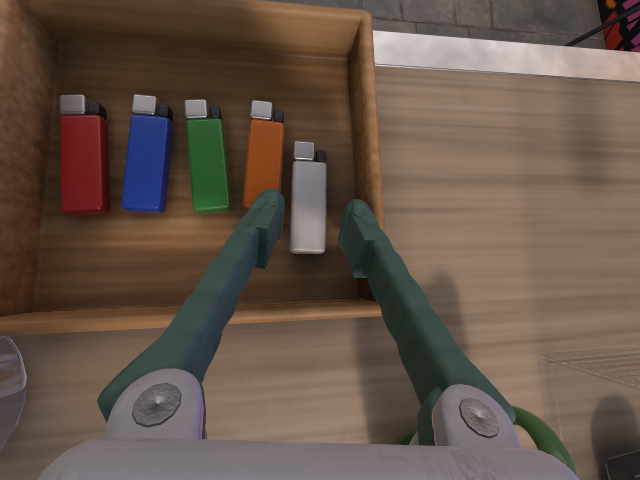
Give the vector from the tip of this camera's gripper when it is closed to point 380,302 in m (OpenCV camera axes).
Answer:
(0.033, 0.041, -0.045)

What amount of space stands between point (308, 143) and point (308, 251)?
0.247 feet

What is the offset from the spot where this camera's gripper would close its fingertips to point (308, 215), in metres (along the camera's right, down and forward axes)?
(-0.003, -0.004, 0.014)

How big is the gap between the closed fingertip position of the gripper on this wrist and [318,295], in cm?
5.5

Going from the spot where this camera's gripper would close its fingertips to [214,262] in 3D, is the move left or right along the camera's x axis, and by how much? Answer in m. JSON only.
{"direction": "left", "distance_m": 0.036}

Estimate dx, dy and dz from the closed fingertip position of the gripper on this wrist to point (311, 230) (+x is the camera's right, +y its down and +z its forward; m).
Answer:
(-0.001, 0.006, 0.013)

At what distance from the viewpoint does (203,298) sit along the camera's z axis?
3.71 inches

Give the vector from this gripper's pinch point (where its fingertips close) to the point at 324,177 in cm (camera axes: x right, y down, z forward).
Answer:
(0.8, -3.0, 2.0)

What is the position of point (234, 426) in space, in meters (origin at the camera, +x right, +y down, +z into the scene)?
(-0.056, 0.122, 0.186)

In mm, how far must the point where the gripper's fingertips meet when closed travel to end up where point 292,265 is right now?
39

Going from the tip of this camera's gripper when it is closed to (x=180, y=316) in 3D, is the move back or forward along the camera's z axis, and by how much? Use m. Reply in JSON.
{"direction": "back", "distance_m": 0.090}

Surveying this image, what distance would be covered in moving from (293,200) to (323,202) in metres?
0.020

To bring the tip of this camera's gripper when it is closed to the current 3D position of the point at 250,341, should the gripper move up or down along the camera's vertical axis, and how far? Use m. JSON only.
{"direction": "down", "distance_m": 0.082}

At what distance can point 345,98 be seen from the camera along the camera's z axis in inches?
8.61

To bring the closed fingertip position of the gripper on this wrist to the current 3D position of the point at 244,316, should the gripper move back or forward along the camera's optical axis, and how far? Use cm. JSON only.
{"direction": "back", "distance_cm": 2.3}

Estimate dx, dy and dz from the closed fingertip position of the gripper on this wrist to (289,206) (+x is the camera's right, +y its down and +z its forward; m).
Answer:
(-0.017, -0.011, 0.026)

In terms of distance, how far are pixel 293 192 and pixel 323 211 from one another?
24 millimetres

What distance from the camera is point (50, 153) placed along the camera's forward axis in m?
0.186

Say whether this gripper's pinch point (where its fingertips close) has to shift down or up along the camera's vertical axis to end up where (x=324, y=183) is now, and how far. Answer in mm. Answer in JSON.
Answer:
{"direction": "up", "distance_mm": 26}

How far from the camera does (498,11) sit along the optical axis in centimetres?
159.0
